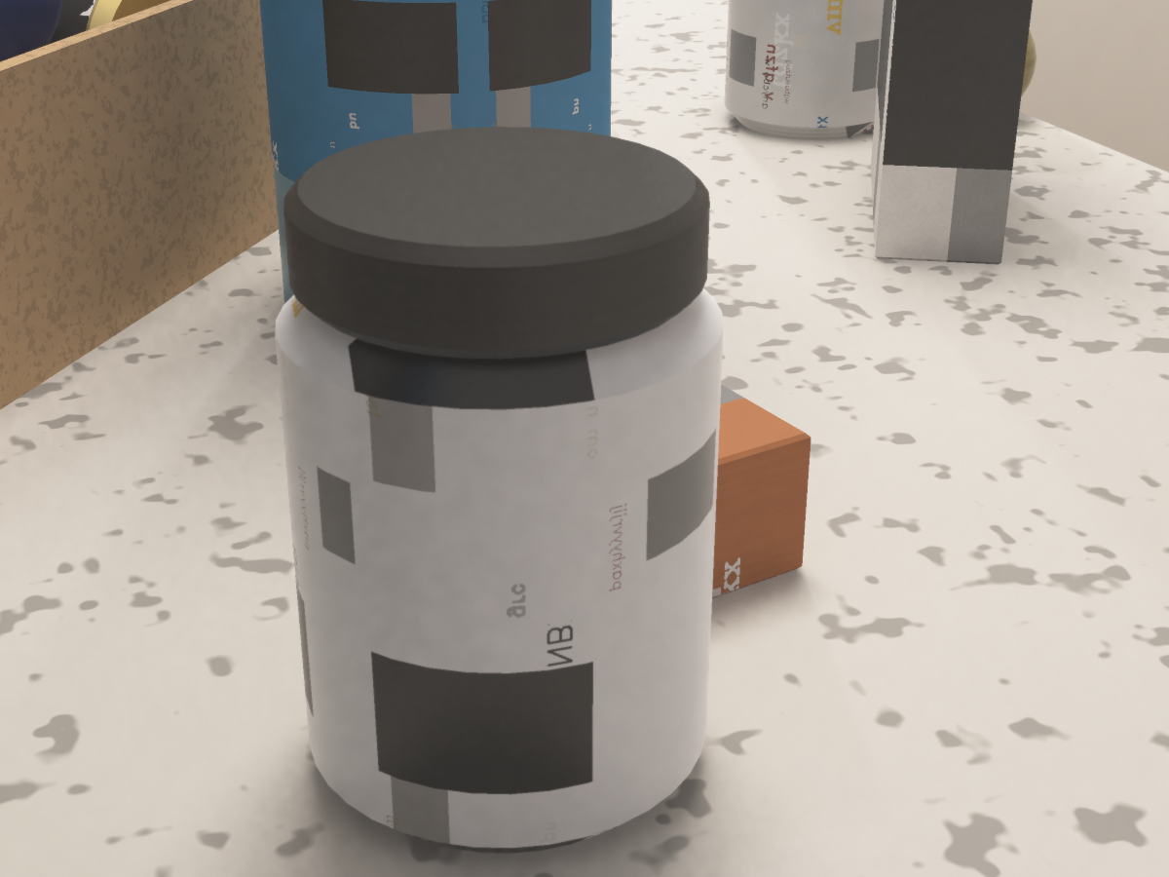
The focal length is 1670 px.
Looking at the point at column 473, row 474 and the point at column 737, row 375, the one further back is the point at column 737, row 375.
Relative to the camera, the point at column 1148, row 553 sits at a depth of thirty-three centimetres.
From the lens, the jar at column 502, row 478 is about twenty-one centimetres away.
Taking depth into account, the point at column 35, row 730 and the jar at column 502, row 478 are eleven centimetres apart.
The Euclidean distance from the point at column 473, row 474 to the point at column 554, row 361 measures two centimetres.
In this photo, of the point at column 35, row 730 and the point at column 336, row 123, the one closer to the camera is the point at column 35, row 730.
